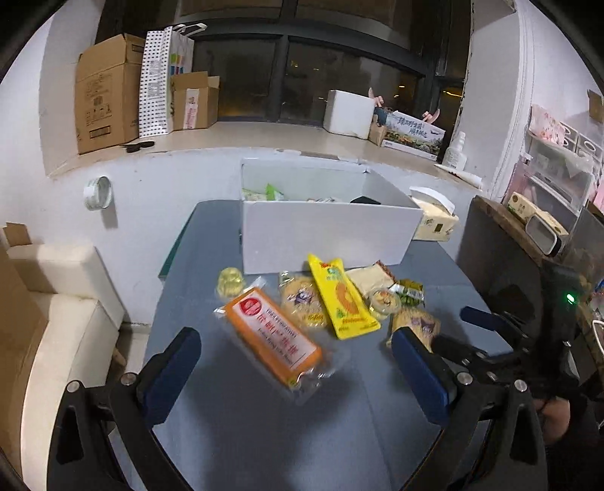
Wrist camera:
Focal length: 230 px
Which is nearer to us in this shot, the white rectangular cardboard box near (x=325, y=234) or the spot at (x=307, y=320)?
spot at (x=307, y=320)

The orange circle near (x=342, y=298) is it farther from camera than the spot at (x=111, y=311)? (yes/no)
No

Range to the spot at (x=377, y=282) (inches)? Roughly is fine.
13

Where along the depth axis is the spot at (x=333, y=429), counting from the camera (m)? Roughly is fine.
0.19

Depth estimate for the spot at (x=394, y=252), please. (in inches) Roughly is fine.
15

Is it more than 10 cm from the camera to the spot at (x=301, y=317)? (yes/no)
Yes

